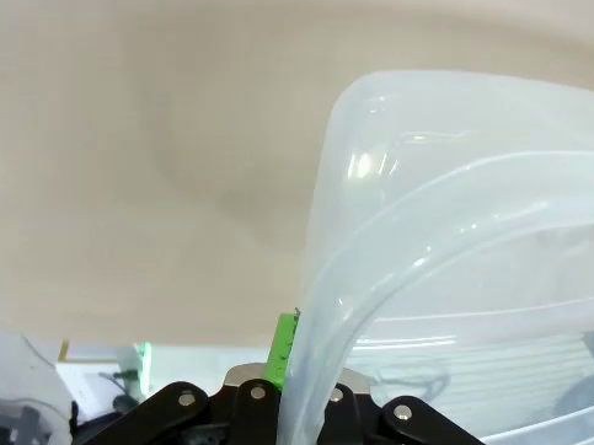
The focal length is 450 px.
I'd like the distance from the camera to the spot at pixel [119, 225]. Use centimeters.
Around 24.0cm.
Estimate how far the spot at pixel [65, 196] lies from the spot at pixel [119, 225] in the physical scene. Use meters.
approx 0.036m
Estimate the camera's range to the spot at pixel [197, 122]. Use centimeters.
About 20.8cm.
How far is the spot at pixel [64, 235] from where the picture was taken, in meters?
It's roughly 0.240m from the lens.
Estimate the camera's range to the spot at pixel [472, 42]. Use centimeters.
Maybe 19.7cm.
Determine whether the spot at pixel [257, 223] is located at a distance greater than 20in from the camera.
no
